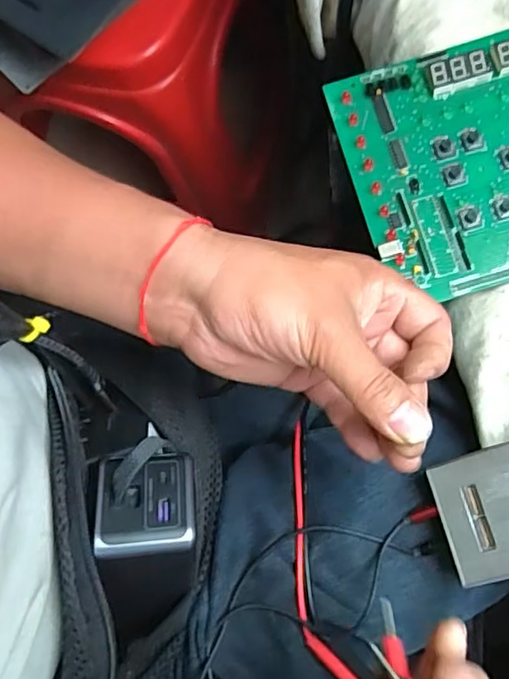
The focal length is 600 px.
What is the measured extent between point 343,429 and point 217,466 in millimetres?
133

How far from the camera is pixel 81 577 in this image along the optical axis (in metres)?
0.290

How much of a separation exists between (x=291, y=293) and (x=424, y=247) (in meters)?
0.135

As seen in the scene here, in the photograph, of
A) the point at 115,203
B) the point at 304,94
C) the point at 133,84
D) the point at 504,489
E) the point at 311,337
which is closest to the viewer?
the point at 311,337

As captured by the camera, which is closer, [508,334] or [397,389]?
[397,389]

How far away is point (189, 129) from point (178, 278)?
0.523 metres

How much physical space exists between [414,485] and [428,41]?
287mm

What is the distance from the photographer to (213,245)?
265 mm

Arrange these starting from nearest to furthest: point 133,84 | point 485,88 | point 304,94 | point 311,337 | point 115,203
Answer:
point 311,337
point 115,203
point 485,88
point 133,84
point 304,94

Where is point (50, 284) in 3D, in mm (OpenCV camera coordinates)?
(-94, -27, 296)

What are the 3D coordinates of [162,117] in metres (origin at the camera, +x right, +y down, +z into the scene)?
(-0.100, -0.255, 0.691)

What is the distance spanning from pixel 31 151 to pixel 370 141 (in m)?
0.194

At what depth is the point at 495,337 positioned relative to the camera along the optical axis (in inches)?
13.38

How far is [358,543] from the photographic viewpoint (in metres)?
0.365

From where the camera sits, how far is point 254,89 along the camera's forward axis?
0.784 m

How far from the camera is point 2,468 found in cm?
28.1

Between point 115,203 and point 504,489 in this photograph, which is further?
point 504,489

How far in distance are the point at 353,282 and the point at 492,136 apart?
0.536 ft

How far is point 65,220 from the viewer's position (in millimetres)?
281

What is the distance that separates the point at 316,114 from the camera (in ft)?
2.603

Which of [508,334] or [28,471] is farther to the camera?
[508,334]

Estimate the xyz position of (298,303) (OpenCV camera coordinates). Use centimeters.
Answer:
(1.9, -1.6, 24.9)

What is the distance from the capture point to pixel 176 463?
32.3 centimetres
